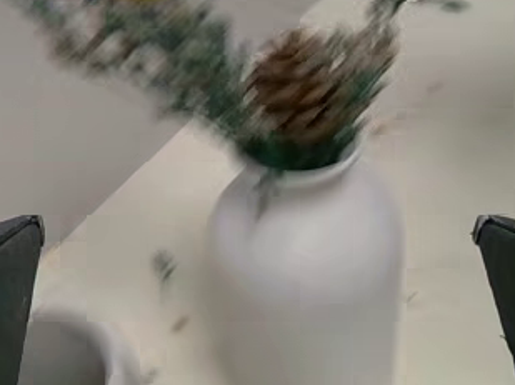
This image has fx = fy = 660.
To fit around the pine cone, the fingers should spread 2.7 cm.
